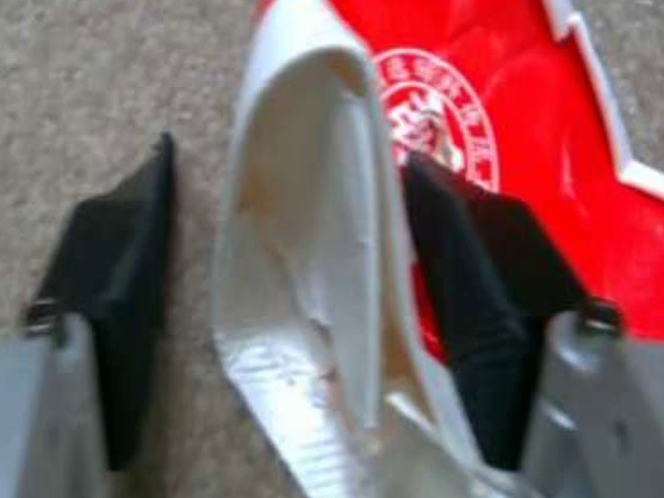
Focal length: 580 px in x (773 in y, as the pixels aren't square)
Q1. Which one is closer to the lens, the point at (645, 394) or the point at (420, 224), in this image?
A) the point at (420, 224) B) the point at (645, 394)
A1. B

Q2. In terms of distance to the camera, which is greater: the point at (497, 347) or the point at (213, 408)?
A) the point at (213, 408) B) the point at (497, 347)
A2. A

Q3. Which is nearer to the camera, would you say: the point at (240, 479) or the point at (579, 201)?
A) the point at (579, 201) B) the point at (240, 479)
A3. B

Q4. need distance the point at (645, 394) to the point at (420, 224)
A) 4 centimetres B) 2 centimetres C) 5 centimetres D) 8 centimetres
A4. C

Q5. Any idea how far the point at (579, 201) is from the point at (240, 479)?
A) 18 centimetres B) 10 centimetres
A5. B

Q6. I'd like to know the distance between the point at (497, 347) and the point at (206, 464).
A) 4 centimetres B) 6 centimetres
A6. B

